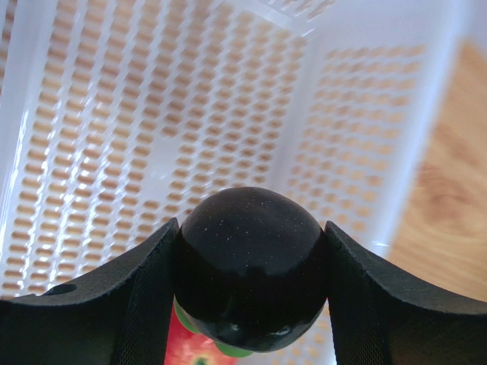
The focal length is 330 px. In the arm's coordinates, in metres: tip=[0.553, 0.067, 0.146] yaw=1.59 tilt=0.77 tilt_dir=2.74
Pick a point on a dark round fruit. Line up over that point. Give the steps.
Dark round fruit: at (249, 250)
Going straight down, the gripper lands at: (253, 227)
Offset right in the image ≈ -0.015 m
Offset up in the image ≈ 0.003 m
Image right, in the arm's axes = (cos(yaw), sin(yaw)) = (cos(1.59), sin(1.59)) = (-0.019, 1.000)
Image up, in the arm's axes = (-sin(yaw), cos(yaw)) = (-1.000, -0.019)
Move = offset right · image right + offset up · image up = -0.015 · (-0.019, 1.000) + 0.003 · (-1.000, -0.019) = (-0.003, -0.015) m
New position = tip + move = (0.553, 0.067) + (-0.003, -0.015) = (0.550, 0.052) m
Length of the move = √((-0.003)² + (-0.015)²) = 0.015 m
Lined up to begin with (within 0.02 m)? 0.015 < 0.02, so yes
